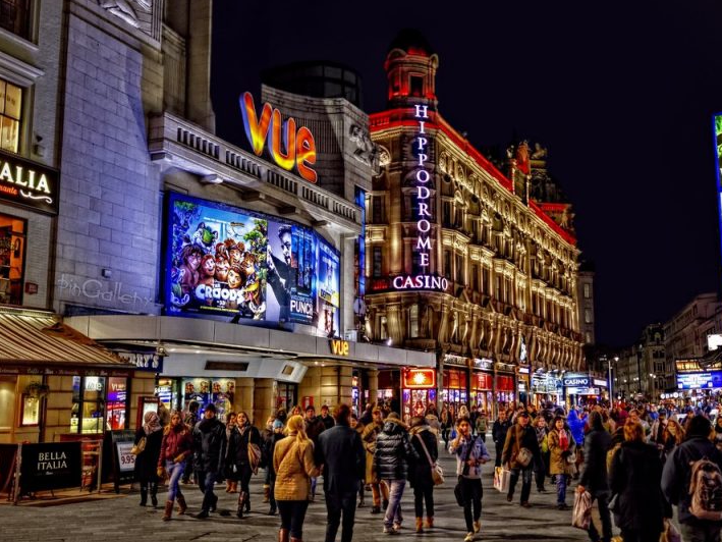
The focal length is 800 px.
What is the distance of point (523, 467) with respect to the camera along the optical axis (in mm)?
15647

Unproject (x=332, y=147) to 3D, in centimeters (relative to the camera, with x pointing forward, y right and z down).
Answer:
(3725, -131, -574)

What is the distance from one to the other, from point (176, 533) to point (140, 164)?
14706 mm

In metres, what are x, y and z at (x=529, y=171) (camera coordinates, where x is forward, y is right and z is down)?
(78.70, 16.62, -9.82)

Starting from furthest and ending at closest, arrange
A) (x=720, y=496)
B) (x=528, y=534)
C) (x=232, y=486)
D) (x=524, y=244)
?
(x=524, y=244) > (x=232, y=486) > (x=528, y=534) > (x=720, y=496)

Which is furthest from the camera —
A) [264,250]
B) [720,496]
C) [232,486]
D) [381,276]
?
[381,276]

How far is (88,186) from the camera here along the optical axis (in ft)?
73.7

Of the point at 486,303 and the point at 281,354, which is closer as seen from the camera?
the point at 281,354

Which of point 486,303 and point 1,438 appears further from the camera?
point 486,303

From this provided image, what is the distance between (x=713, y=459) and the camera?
7.80 metres

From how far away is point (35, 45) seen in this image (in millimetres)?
21032

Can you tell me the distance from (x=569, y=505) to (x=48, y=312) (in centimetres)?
1356

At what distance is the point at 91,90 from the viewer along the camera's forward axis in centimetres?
2282

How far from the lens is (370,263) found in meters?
53.4

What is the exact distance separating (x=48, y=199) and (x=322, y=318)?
15296 mm

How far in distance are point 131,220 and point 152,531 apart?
13107mm

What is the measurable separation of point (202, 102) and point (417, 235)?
84.4 ft

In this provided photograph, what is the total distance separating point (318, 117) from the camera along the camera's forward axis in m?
37.0

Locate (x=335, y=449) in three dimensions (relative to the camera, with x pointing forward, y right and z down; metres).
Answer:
(10.37, -0.33, 2.31)

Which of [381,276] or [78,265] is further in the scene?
[381,276]

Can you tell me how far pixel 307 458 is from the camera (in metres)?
9.92

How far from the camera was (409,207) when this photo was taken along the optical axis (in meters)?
52.2

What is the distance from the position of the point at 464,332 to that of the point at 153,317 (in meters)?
38.0
